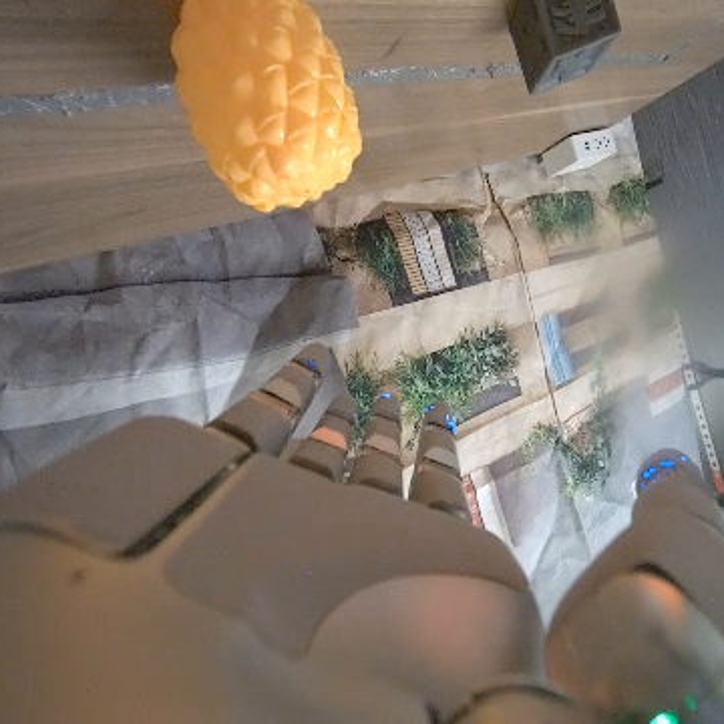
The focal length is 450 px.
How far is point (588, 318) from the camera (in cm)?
87.2
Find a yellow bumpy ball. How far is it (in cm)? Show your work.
Location: (268, 99)
Endpoints: (191, 122), (340, 67)
Size in the image = sqrt((340 - 191)**2 + (122 - 67)**2) = 159 px
Real size ~ 7.4 cm
Depth = focal length * real size / size in the image = 450 * 7.4 / 159 = 20.9 cm
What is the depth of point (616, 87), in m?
0.639
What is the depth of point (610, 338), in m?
0.911
